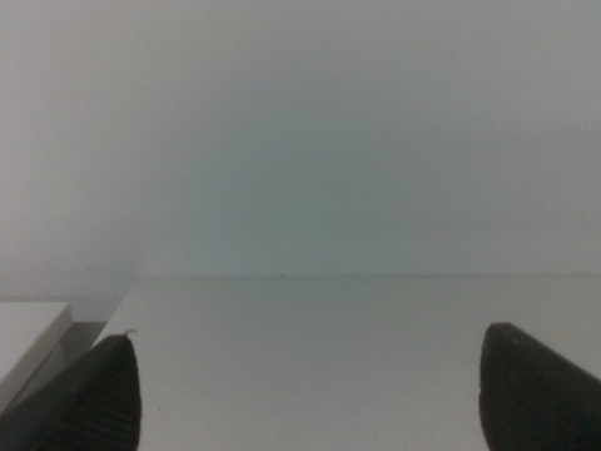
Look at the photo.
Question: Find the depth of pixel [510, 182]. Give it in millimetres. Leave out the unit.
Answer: 621

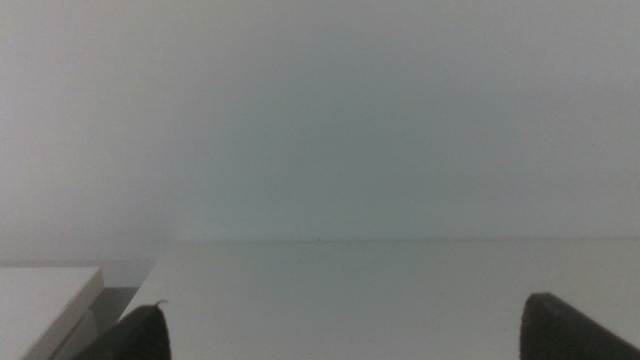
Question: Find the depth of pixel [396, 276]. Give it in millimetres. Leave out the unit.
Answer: 586

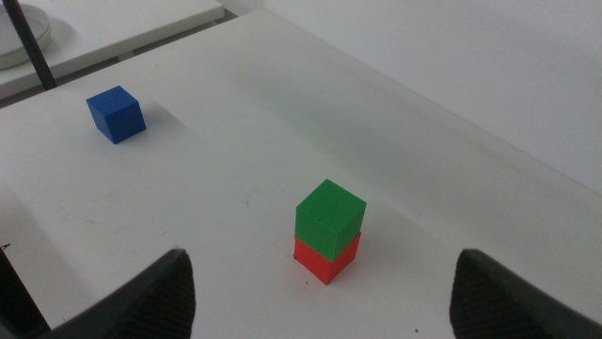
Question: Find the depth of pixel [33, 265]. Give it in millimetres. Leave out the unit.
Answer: 472

